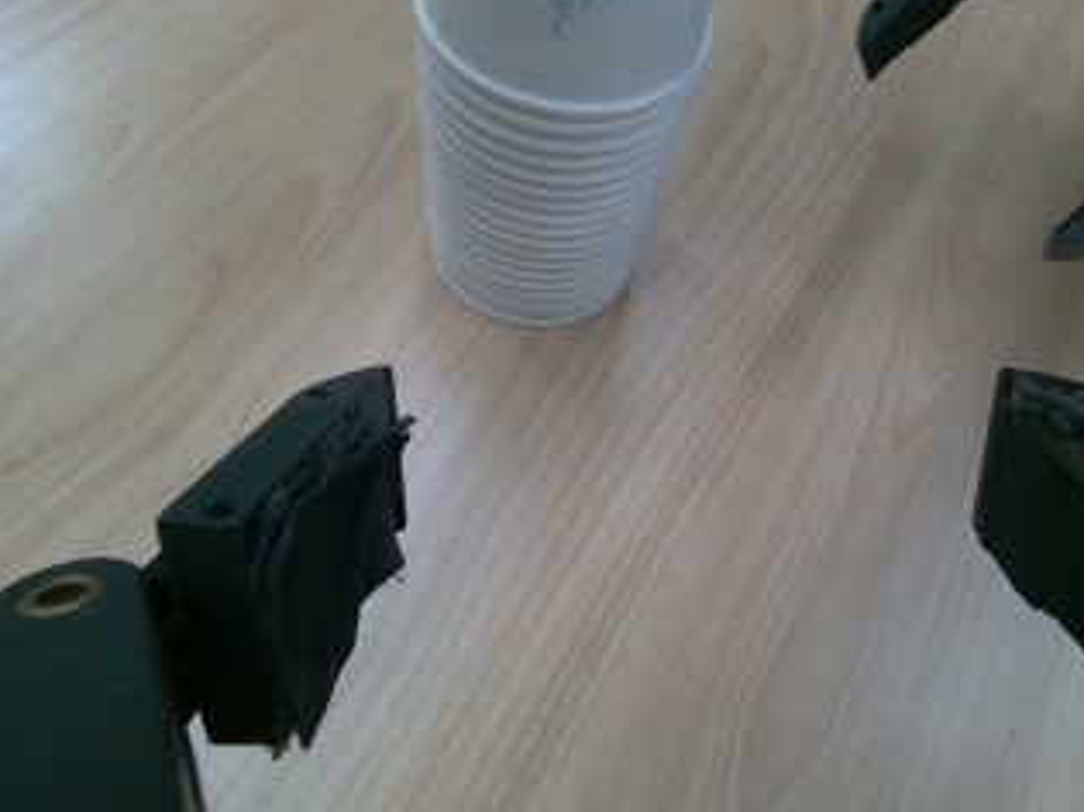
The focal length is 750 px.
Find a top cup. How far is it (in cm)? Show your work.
Location: (576, 46)
Edge pixels: (442, 51), (700, 51)
Apparent size = 700 - 442 = 258 px
Physical size ≈ 5.9 cm
Distance = focal length * physical size / apparent size = 750 * 5.9 / 258 = 17.2 cm
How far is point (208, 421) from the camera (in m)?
0.218
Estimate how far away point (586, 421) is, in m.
0.239
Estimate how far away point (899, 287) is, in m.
0.286
